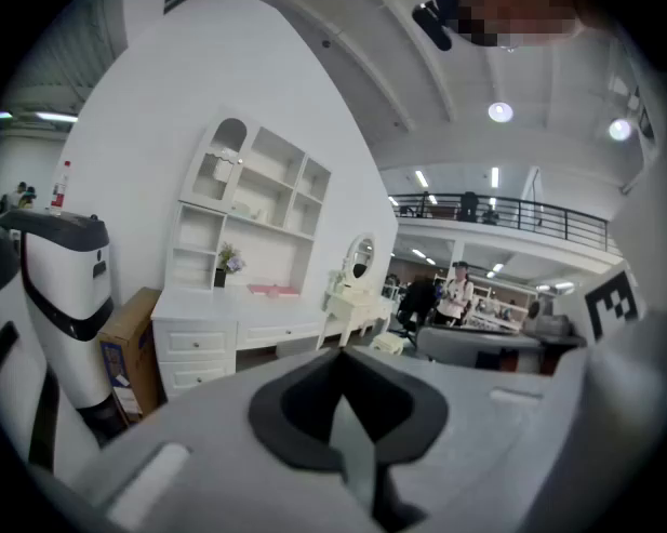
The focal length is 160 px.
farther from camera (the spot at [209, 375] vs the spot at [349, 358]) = The spot at [209, 375].
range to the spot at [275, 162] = 43.3 in.
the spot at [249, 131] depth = 29.6 in.
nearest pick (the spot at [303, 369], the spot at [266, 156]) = The spot at [303, 369].
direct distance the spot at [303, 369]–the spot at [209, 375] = 46.3 in.
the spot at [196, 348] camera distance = 26.6 in.
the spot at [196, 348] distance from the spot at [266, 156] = 53.0 in.
